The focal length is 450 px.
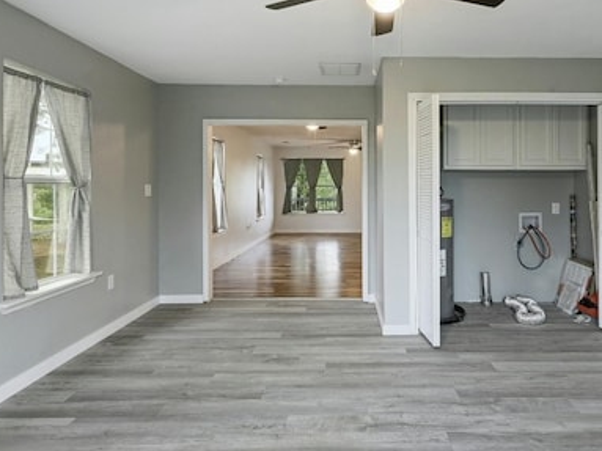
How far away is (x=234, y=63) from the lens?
4217 millimetres

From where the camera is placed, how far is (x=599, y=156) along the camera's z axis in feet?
12.1

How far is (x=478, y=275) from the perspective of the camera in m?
4.78

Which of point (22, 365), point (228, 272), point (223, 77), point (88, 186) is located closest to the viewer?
point (22, 365)

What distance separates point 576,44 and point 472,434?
305 cm

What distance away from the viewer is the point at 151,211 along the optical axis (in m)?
5.16

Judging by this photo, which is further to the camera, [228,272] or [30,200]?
[228,272]

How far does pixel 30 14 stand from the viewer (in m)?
3.15

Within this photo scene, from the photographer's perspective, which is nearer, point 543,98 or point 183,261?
point 543,98

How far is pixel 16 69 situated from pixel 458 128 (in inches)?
144

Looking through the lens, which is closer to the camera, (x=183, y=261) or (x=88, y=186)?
(x=88, y=186)

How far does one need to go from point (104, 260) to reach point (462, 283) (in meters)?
3.55

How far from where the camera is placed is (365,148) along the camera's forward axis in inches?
200

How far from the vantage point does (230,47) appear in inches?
147

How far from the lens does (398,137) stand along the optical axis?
12.7ft

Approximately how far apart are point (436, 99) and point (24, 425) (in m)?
3.33

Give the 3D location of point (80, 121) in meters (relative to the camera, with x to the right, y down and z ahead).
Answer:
(-1.74, -0.85, 3.79)

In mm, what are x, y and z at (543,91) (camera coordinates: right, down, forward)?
(2183, -1203, 3735)

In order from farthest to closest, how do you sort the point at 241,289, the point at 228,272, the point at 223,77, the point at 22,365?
the point at 228,272 → the point at 241,289 → the point at 223,77 → the point at 22,365

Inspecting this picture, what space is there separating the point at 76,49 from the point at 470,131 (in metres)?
3.58

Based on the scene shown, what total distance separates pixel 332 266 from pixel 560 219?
3.73m

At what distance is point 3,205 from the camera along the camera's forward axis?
3.02 metres

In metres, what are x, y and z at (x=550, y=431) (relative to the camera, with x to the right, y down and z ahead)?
(1.34, 1.09, 2.37)
